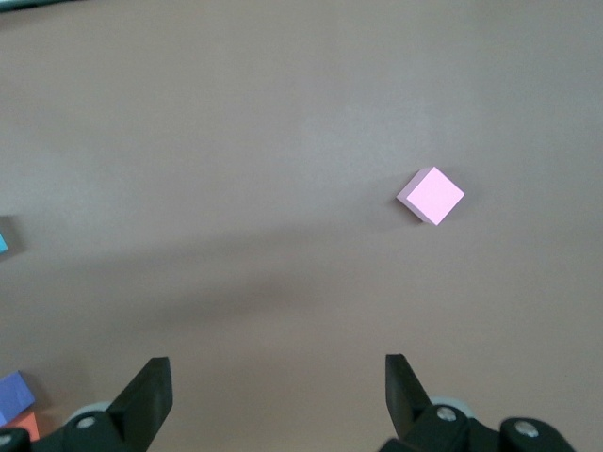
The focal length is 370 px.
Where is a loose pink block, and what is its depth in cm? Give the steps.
Position in the image: (432, 196)
Opposite edges: (412, 179), (449, 211)
Size in pixels = √((449 − 412)² + (211 − 179)²) = 49 px
Physical size ≈ 7.2 cm
Distance from the camera = focal length × physical size ÷ size in pixels = 370 × 7.2 ÷ 49 = 54.4 cm
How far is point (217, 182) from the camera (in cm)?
58.3
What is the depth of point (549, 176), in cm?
56.2
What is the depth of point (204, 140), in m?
0.576
